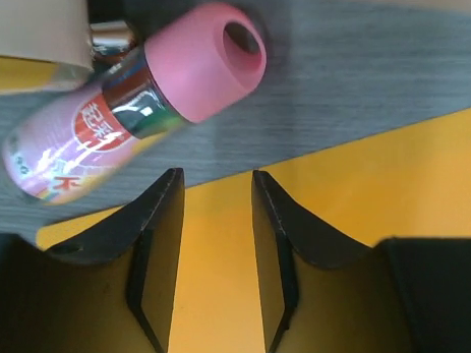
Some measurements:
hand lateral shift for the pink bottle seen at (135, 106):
3 cm left
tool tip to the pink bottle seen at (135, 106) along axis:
3 cm
